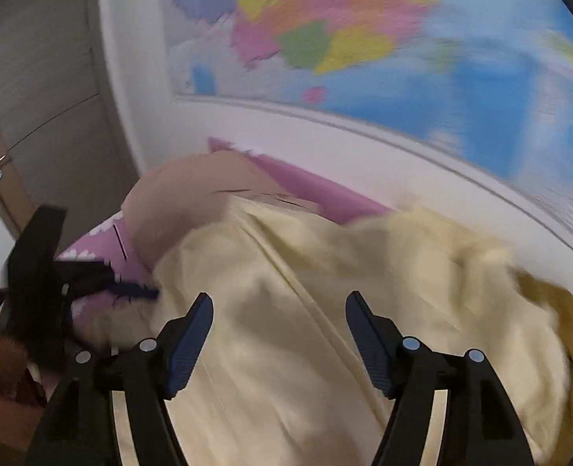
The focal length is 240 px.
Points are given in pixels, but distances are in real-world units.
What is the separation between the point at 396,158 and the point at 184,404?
1.091ft

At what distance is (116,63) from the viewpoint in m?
0.737

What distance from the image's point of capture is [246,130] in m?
0.432

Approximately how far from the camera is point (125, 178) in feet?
3.560

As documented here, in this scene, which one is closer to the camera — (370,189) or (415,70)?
(415,70)

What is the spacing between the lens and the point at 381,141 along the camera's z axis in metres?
0.263

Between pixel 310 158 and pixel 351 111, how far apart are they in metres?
0.107

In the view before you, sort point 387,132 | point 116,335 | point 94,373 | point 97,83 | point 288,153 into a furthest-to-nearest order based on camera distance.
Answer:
point 97,83, point 288,153, point 387,132, point 116,335, point 94,373

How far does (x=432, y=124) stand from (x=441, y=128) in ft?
0.033

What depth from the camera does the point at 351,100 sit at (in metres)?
0.263

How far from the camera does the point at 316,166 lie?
36.0 cm

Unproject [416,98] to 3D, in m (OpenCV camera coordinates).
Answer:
(0.141, -0.146, 0.204)

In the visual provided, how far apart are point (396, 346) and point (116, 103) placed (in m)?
1.401

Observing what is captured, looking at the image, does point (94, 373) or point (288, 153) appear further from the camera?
point (288, 153)

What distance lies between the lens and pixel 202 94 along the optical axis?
1.487 ft

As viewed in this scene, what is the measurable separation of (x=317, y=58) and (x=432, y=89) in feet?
0.493

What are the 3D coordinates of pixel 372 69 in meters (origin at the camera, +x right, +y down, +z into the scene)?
(0.099, -0.187, 0.218)

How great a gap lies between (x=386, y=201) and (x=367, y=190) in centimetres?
3.1

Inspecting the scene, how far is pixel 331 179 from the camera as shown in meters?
0.351

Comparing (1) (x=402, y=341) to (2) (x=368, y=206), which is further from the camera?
(2) (x=368, y=206)

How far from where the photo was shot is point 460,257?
0.216m

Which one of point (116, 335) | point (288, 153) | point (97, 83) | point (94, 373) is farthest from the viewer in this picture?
point (97, 83)

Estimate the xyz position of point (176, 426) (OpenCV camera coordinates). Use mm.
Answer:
(-87, 156, 134)
